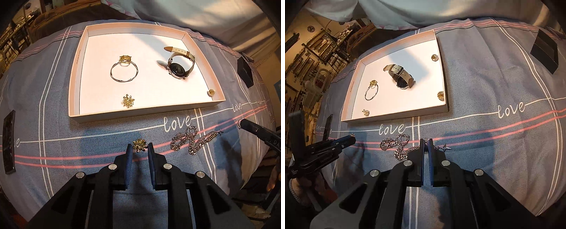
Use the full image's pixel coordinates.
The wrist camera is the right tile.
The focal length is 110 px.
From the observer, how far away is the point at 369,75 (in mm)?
317

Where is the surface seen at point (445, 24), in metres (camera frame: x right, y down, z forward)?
(0.071, -0.310, 0.273)

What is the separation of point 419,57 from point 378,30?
0.935 m

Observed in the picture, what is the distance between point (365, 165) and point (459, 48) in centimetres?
37.1

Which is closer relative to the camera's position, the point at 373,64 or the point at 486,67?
the point at 486,67

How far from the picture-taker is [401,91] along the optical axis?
0.243 metres

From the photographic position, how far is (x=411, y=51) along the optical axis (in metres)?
0.285

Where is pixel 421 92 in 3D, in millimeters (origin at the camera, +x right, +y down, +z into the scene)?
(-8, -45, 226)

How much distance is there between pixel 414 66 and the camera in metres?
0.257

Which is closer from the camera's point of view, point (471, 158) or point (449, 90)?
point (471, 158)

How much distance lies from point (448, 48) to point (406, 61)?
0.390ft

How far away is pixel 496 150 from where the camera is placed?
0.142 metres

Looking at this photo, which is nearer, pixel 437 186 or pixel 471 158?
pixel 437 186

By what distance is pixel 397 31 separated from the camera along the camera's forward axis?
1.370ft

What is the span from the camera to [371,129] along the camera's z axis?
238 mm

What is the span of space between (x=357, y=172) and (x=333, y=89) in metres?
0.478

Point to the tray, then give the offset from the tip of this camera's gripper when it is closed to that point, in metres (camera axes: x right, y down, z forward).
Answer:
(397, 102), offset (-0.063, -0.061, 0.107)

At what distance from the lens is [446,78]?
219 mm
